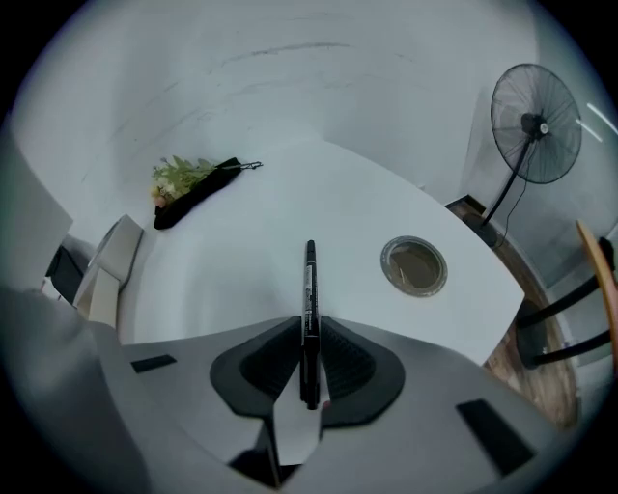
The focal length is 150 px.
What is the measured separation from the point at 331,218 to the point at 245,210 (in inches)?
5.82

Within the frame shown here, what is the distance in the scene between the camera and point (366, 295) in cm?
12.0

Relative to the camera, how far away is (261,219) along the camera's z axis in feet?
0.690

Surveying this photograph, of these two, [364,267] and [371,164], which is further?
[371,164]

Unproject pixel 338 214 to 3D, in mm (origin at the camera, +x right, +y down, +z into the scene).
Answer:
(38, -40, 188)

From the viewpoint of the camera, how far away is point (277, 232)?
0.617 ft

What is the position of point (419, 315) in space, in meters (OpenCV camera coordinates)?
(0.095, 0.061, 0.100)

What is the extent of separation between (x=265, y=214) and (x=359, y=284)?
16.7cm

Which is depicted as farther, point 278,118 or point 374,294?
point 278,118

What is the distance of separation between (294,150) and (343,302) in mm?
428

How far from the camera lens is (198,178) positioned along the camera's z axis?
12.18 inches

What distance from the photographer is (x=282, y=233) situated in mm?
185

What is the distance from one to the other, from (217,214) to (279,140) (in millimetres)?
316

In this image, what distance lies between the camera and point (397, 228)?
0.513ft

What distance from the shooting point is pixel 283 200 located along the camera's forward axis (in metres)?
0.231

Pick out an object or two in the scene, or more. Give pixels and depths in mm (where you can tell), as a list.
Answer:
- white desk (241, 241): 189 mm
- standing fan (536, 126)
- black pen (310, 288): 133 mm

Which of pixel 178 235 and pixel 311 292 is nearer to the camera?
pixel 311 292

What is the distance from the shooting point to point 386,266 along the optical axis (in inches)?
5.21
